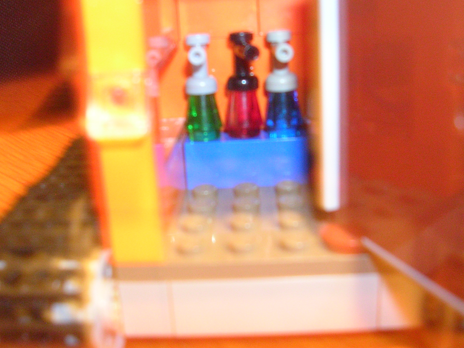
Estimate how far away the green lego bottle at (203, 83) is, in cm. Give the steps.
Opposite edges: (202, 33), (204, 141)
Actual span ≈ 2.2 cm
Span in pixels = sqrt((204 - 202)^2 + (141 - 33)^2) = 108 px
Focal length ≈ 570 px
Depth = focal length * actual span / span in pixels = 570 * 2.2 / 108 = 11.6 cm
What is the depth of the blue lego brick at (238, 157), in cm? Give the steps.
Opposite edges: (184, 163), (308, 156)
Actual span ≈ 2.6 cm
Span in pixels = sqrt((308 - 184)^2 + (163 - 156)^2) = 124 px
Depth = focal length * actual span / span in pixels = 570 * 2.6 / 124 = 12.0 cm
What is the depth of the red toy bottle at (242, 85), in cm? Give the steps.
Opposite edges: (247, 32), (242, 138)
Actual span ≈ 2.1 cm
Span in pixels = sqrt((247 - 242)^2 + (138 - 32)^2) = 106 px
Depth = focal length * actual span / span in pixels = 570 * 2.1 / 106 = 11.3 cm
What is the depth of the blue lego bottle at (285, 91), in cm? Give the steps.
Opposite edges: (271, 31), (287, 137)
Actual span ≈ 2.1 cm
Span in pixels = sqrt((287 - 271)^2 + (137 - 31)^2) = 107 px
Depth = focal length * actual span / span in pixels = 570 * 2.1 / 107 = 11.2 cm
